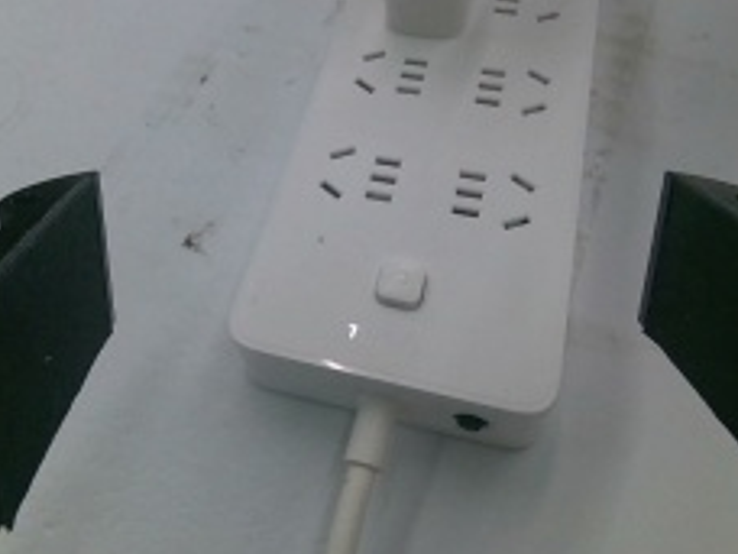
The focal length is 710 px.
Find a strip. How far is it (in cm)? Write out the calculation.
Pixel: (438, 238)
Edge pixels: (289, 165), (571, 269)
Size in the image = √((571 - 289)² + (269 - 165)²) = 301 px
True size ≈ 8.6 cm
Distance = focal length × true size / size in the image = 710 × 8.6 / 301 = 20.3 cm
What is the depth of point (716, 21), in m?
0.270
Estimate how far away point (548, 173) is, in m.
0.204
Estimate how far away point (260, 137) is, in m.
0.262
